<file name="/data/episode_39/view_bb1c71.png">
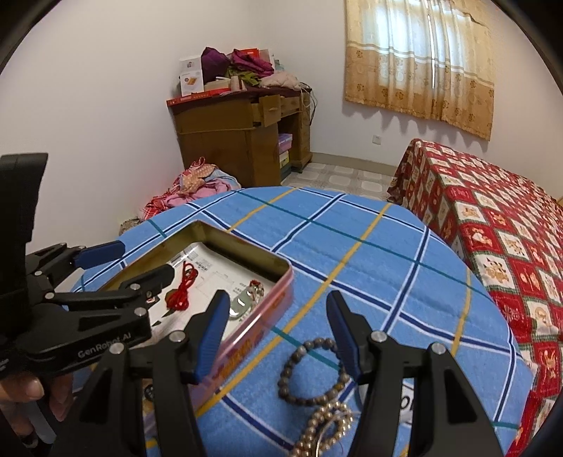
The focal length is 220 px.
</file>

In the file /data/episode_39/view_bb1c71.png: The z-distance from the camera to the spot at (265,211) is 330mm.
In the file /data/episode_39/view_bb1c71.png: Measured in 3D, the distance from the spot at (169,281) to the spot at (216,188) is 1069mm.
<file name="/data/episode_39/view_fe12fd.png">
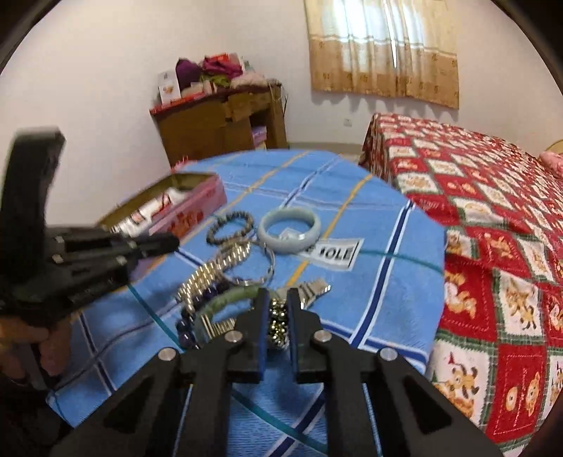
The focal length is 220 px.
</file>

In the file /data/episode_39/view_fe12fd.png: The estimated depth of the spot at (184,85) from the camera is 1125mm.
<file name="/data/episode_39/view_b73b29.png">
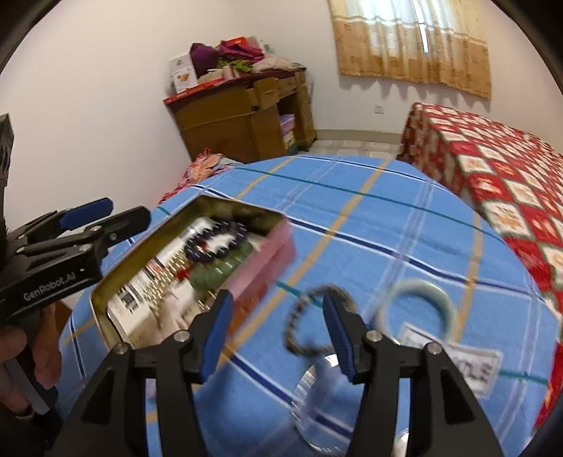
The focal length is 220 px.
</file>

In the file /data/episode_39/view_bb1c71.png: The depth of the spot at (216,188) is 1149mm.
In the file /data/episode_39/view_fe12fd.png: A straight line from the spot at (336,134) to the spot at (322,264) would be 2208mm long.
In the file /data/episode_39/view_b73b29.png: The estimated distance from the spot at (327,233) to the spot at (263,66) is 1458mm.
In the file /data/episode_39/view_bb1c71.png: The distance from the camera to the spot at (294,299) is 213mm.
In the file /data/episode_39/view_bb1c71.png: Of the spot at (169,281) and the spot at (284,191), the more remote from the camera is the spot at (284,191).
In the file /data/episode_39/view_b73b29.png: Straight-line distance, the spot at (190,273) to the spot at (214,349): 130mm.
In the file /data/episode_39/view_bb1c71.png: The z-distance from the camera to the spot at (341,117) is 1759mm.
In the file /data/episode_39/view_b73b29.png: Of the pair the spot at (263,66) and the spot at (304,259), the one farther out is the spot at (263,66).
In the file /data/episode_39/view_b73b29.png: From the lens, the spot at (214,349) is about 79mm away.
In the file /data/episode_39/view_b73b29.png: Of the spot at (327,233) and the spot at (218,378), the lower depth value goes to the spot at (218,378).
